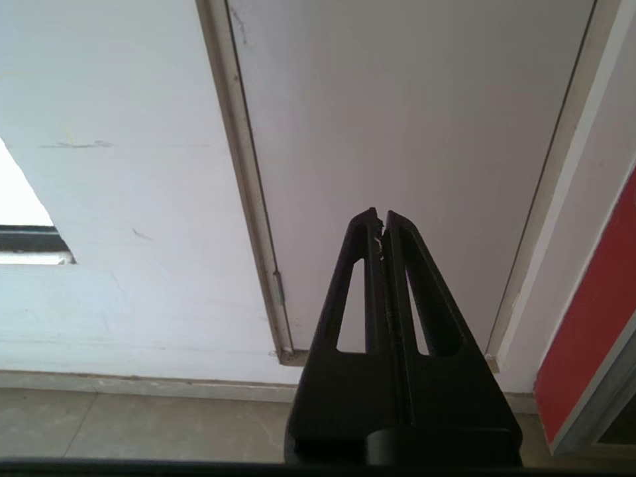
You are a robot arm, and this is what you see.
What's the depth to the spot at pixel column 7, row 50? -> roughly 0.679 m
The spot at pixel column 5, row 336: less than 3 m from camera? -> yes
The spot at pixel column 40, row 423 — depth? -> roughly 1.265 m
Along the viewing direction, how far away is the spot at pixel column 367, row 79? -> roughly 0.658 m
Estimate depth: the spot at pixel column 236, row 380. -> roughly 1.209 m
